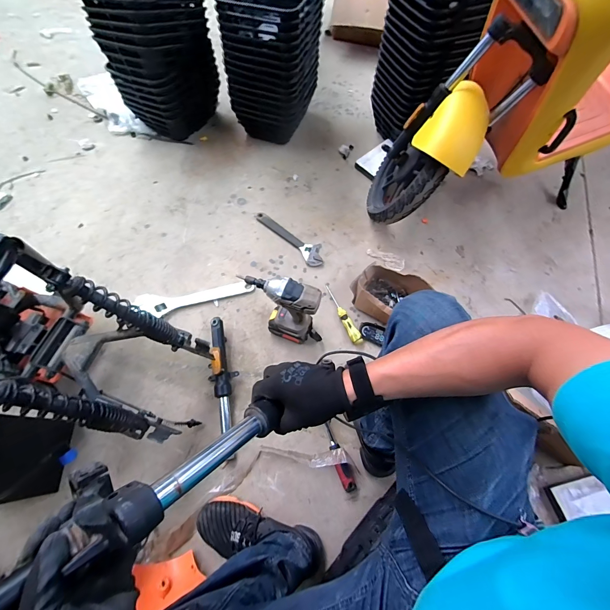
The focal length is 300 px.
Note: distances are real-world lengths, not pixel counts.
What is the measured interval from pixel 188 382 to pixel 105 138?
1053 millimetres

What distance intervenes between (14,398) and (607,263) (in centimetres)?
163.5

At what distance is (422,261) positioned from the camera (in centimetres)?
98.0

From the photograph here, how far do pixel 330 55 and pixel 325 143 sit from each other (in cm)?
64.7

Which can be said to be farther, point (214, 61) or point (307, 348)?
point (214, 61)

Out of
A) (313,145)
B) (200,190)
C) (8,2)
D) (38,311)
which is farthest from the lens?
(8,2)

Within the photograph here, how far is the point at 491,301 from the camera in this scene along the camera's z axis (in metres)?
0.935

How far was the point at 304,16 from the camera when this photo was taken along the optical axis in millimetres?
854

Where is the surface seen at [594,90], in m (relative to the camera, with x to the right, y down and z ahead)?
(0.952, -0.706, 0.979)

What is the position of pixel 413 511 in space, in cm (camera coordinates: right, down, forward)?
(15.5, 29.3, 42.3)

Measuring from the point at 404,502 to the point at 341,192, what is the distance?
96.0 centimetres

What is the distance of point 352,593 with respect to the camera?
1.294ft

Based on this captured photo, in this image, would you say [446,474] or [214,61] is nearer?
[446,474]

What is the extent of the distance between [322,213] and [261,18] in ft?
1.966

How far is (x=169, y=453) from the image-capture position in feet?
2.350

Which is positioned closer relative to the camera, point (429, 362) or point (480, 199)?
point (429, 362)

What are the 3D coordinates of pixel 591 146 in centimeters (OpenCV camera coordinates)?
(100.4, -55.5, 104.3)

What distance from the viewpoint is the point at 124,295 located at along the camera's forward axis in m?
0.908

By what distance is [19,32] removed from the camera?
142.0cm

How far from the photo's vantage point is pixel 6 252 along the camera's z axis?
402 mm

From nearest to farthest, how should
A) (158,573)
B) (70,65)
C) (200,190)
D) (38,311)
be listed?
(158,573)
(38,311)
(200,190)
(70,65)

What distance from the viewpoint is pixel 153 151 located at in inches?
45.18

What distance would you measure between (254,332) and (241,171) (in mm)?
666
